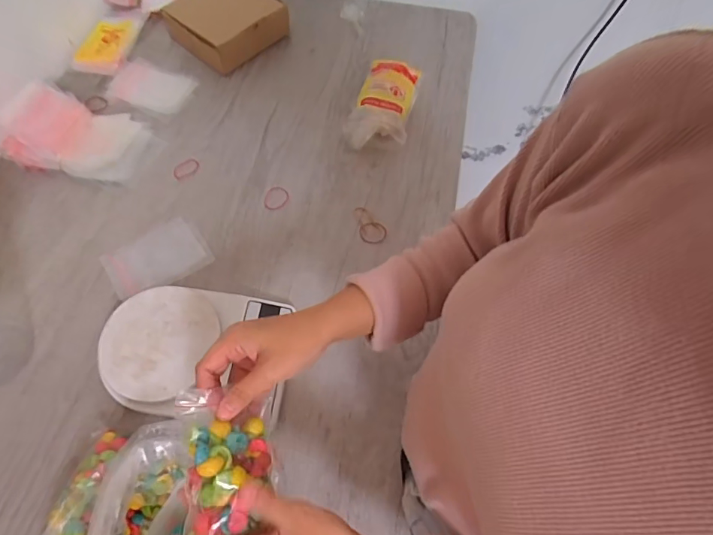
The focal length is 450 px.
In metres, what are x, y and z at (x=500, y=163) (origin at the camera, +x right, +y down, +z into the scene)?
(0.376, -0.276, 1.227)

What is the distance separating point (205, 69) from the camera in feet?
2.47

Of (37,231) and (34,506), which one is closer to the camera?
(34,506)

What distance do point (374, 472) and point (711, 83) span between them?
415 millimetres

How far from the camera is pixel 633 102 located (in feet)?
0.74

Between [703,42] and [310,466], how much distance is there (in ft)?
1.47

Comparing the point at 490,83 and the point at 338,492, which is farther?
the point at 490,83

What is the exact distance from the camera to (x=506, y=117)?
3.676 feet

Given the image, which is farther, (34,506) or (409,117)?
(409,117)

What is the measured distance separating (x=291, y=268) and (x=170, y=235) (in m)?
0.18

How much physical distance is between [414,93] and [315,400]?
0.48 metres

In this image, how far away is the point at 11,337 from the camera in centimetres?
51.2

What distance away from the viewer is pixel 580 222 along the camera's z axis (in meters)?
0.24

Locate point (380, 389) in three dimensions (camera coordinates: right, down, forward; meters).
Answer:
(0.026, 0.140, 0.515)

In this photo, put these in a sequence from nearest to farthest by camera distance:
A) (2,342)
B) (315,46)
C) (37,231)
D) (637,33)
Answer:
(2,342) < (37,231) < (315,46) < (637,33)

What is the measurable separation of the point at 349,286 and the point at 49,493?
1.269ft

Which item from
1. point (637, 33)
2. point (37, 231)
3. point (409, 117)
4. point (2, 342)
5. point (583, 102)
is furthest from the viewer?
point (637, 33)

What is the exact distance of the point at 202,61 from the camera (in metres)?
0.76

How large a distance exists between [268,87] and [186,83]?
0.15 metres

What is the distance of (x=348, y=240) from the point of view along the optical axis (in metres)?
0.60

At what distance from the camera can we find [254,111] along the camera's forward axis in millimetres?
687

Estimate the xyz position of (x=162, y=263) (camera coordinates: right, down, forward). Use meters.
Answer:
(-0.258, -0.005, 0.573)

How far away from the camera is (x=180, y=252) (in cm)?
58.0
